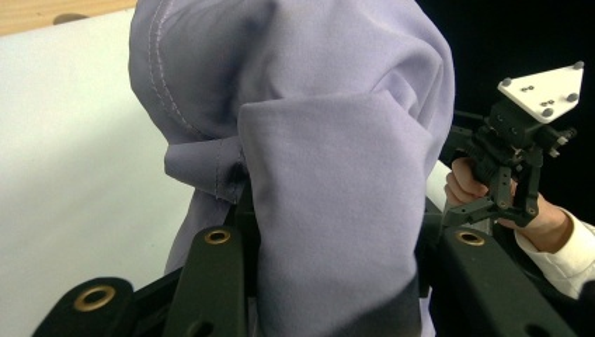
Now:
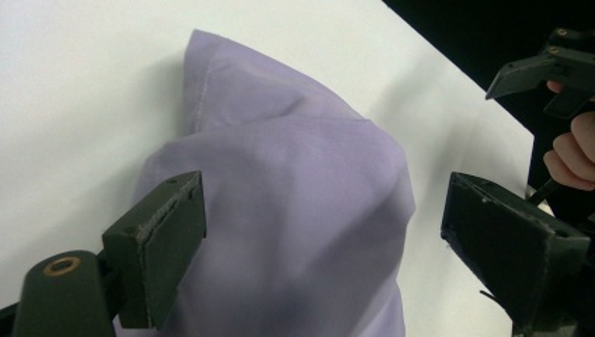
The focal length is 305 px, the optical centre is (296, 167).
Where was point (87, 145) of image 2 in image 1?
[138, 193]
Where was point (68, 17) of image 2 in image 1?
[120, 112]
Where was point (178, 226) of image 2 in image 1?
on the gripper
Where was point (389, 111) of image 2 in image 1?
hidden
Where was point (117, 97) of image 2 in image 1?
[153, 162]
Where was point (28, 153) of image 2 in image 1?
[107, 200]
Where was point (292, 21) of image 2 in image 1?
hidden
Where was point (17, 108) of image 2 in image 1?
[98, 173]
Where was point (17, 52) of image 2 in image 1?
[95, 138]
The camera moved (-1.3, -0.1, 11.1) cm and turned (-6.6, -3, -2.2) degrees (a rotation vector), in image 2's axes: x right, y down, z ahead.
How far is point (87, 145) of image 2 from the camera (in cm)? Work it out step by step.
In image 1: (138, 193)
Lens distortion: small
Without the rotation = (138, 193) rotated by (6.6, 3, 2.2) degrees = (158, 152)
Disparity in x = 158 − 87 = 71 px
Pixels from centre = 158 − 296 = -138 px
Depth = (focal length × move right − pixels from centre × move ahead) ÷ disparity = (305 × (-1.3) − (-138) × 11.1) ÷ 71 = (-396.5 − (-1531.8)) ÷ 71 = 1135.3 ÷ 71 = 16.0 cm
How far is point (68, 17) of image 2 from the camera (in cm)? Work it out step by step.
In image 1: (120, 112)
Lens distortion: small
Without the rotation = (120, 112) rotated by (6.6, 3, 2.2) degrees = (139, 70)
Disparity in x = 139 − 68 = 71 px
Pixels from centre = 139 − 296 = -157 px
Depth = (focal length × move right − pixels from centre × move ahead) ÷ disparity = (305 × (-1.3) − (-157) × 11.1) ÷ 71 = (-396.5 − (-1742.7)) ÷ 71 = 1346.2 ÷ 71 = 19.0 cm
